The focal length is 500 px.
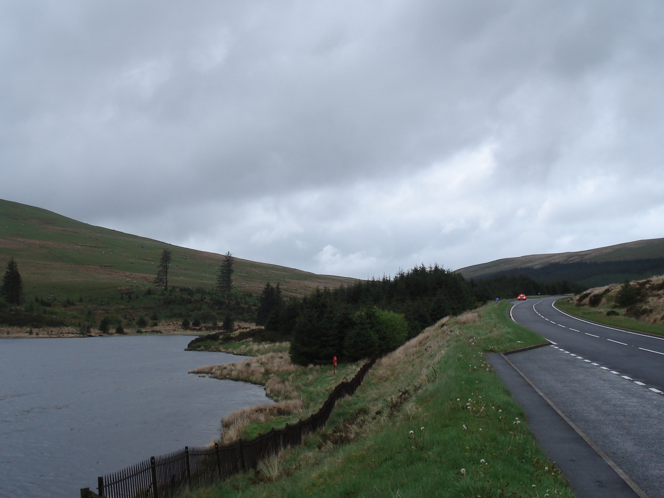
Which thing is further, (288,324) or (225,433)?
(288,324)

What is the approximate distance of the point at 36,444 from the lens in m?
24.1

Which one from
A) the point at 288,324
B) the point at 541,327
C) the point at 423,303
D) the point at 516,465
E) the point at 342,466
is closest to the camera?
the point at 516,465

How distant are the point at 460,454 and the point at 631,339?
26803 mm

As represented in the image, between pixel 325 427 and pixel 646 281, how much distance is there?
53102 millimetres

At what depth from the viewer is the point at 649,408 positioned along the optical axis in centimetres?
1300

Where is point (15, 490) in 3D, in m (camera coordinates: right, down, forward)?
(-11.94, 9.15, 17.97)

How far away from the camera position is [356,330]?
151 ft

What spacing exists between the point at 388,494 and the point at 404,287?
7415 cm

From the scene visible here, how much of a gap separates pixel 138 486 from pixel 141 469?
761 mm

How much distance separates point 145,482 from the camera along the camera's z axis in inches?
507

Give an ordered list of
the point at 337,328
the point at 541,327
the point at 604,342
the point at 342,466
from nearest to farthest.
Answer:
1. the point at 342,466
2. the point at 604,342
3. the point at 541,327
4. the point at 337,328

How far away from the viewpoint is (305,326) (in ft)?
160

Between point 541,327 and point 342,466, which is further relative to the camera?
point 541,327

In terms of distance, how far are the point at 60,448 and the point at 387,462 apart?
21143 mm

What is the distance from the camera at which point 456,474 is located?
748 centimetres

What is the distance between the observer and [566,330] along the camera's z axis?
37.9 m

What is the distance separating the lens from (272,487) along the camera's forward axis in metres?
12.8

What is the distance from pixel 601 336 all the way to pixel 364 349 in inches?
756

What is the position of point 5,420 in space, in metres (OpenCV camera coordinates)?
(-19.92, 10.49, 29.11)

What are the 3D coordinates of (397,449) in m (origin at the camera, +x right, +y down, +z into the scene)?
(1.23, 3.80, 9.48)

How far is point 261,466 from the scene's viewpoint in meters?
15.4

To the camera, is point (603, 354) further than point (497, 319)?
No
